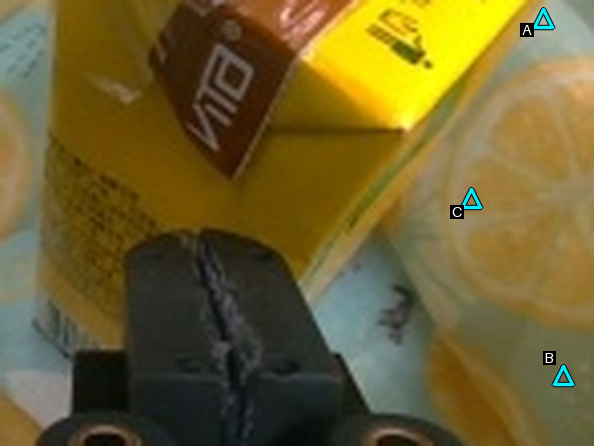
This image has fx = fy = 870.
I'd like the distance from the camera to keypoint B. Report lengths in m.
About 0.17 m from the camera.
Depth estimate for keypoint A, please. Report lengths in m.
0.17 m, roughly.
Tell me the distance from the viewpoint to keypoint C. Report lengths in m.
Its depth is about 0.18 m.
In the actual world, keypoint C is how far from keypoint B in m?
Around 0.04 m, point to point.
